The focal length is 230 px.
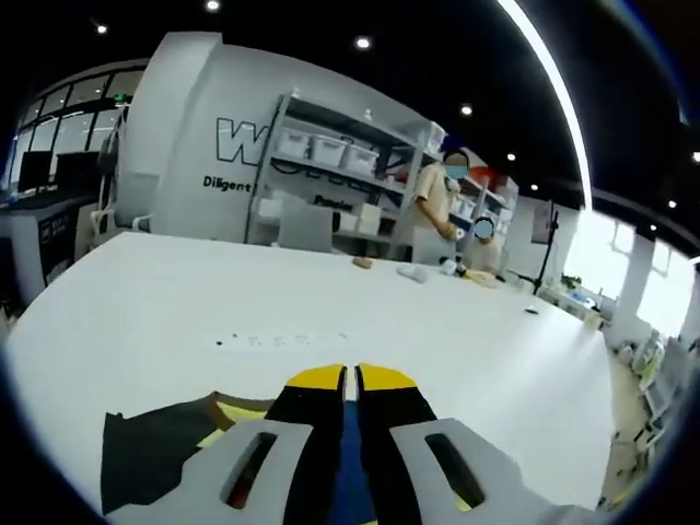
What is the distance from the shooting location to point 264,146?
81.67 inches

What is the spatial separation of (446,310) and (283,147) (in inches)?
68.80

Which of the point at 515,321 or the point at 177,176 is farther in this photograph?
the point at 177,176

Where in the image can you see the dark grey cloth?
(153, 448)

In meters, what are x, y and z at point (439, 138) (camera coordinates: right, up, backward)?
(1.067, 1.576, -2.520)

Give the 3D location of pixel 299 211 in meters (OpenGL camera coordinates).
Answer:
(-0.438, 0.395, -1.751)

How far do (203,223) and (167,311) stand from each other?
84.83 inches

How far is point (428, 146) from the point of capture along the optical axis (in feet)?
8.033

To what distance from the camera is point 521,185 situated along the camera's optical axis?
4455 millimetres

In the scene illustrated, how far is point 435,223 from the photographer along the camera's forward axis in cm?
152.4

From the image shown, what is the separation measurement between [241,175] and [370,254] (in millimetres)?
1833

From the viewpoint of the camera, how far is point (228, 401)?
19.9 centimetres

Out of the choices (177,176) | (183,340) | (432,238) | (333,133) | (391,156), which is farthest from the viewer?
(391,156)

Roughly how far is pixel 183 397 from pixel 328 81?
298.6 centimetres

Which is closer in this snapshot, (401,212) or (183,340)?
(183,340)

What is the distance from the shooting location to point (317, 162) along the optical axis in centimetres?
183.0

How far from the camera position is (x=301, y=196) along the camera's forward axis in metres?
2.466

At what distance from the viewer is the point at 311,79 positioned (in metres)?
2.008

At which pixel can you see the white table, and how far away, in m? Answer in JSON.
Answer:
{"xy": [164, 317], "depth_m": 0.291}
